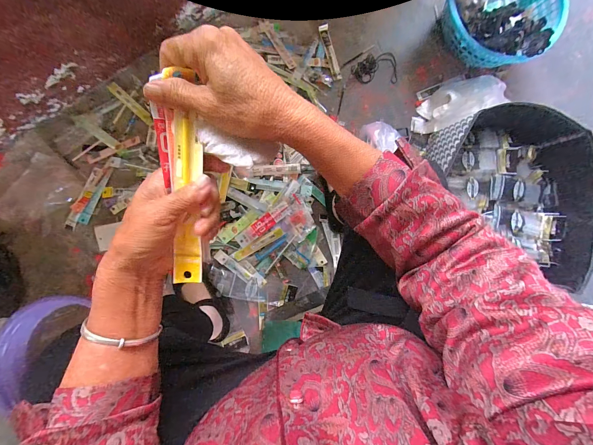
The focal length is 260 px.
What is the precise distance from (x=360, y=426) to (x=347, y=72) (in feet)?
2.729

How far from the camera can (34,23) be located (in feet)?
1.723

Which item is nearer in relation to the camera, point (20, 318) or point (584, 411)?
point (584, 411)

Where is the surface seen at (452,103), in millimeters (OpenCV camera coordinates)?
(433, -329, 721)

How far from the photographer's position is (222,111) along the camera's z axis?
194 mm

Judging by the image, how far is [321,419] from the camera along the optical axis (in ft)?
0.597

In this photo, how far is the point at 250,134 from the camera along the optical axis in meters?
0.205

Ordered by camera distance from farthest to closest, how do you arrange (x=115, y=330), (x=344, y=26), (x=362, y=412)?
(x=344, y=26) > (x=115, y=330) > (x=362, y=412)

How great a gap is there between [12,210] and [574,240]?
4.697 feet

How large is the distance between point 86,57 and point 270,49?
464 mm

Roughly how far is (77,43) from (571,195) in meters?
1.242

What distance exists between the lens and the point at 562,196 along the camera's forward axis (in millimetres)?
660

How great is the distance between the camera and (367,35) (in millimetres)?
800

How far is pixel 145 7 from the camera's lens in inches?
25.08

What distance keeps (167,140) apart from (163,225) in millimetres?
75

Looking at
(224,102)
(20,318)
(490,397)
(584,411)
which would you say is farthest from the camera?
(20,318)

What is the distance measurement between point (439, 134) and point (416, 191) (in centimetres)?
60.0

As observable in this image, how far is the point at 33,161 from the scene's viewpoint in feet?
2.333

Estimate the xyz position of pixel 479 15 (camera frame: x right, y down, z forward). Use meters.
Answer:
(0.467, -0.530, 0.665)

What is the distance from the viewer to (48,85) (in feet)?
2.118

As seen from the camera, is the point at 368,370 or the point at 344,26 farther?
the point at 344,26

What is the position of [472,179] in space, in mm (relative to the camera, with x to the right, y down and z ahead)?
(455, -111, 671)

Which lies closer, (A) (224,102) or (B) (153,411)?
(A) (224,102)
